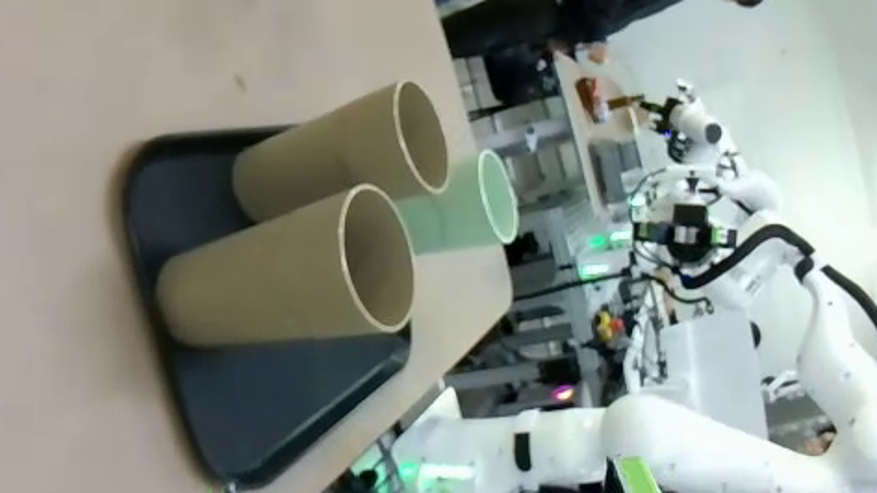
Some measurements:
(1) Suppose a sheet of paper hides the photo's left half. Would most of the black rounded-square tray near 254,403 be hidden?
A) yes
B) no
Solution: A)
(2) If you read the photo like a line of Hebrew text, does the black rounded-square tray near 254,403 come before or after the middle?
A) after
B) before
Solution: A)
